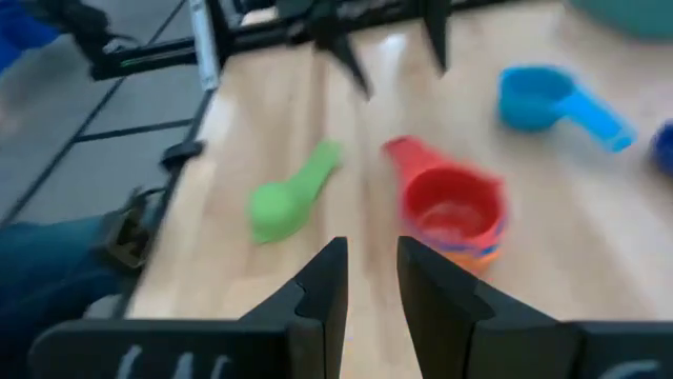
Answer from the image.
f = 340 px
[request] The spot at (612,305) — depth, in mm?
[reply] 236
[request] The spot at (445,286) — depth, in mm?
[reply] 70
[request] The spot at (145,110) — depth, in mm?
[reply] 2213
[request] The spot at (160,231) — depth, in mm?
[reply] 362
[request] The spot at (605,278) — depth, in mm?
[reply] 249
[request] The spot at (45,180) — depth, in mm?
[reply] 1894
